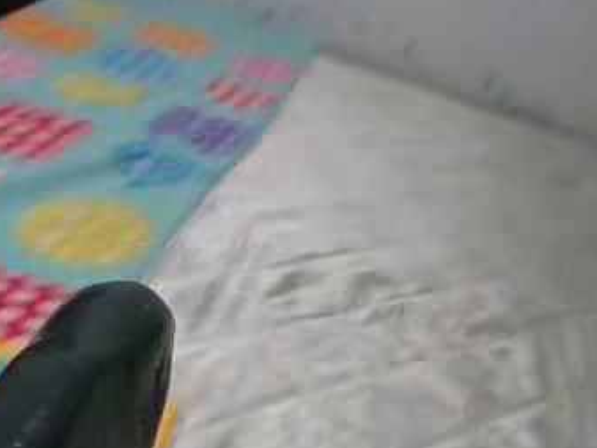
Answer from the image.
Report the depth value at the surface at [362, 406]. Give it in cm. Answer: 65.1 cm or so.
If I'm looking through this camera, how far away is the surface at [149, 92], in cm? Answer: Somewhere near 113.1 cm.
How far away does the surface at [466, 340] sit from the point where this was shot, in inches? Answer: The camera is 30.8 in from the surface at [466, 340].
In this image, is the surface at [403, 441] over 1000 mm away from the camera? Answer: no
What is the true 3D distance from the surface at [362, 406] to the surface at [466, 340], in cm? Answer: Looks like 18.7 cm.
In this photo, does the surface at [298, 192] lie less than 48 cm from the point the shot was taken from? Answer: no
